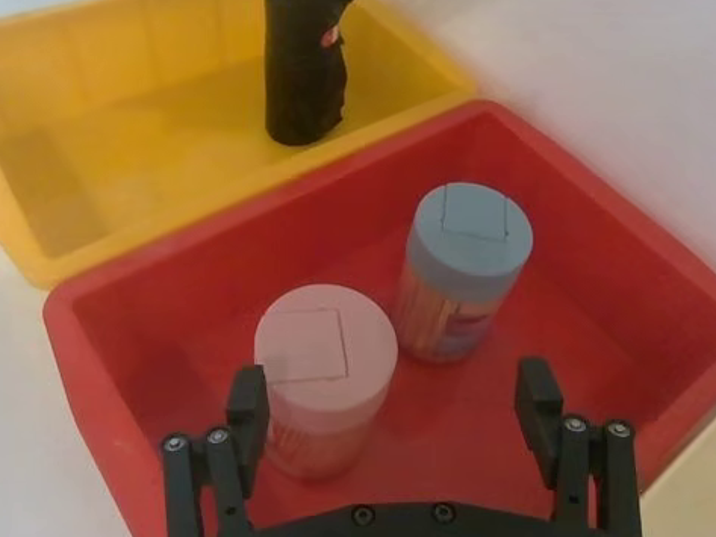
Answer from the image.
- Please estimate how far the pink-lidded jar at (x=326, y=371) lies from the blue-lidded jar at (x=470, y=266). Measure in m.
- 0.072 metres
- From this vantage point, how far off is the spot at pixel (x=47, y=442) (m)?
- 0.261 metres
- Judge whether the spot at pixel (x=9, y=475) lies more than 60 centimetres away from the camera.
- no
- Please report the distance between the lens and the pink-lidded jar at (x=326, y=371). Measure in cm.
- 20.1 centimetres
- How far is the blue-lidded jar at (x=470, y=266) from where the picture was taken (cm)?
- 23.3 centimetres
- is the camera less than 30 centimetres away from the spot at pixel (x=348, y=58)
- no
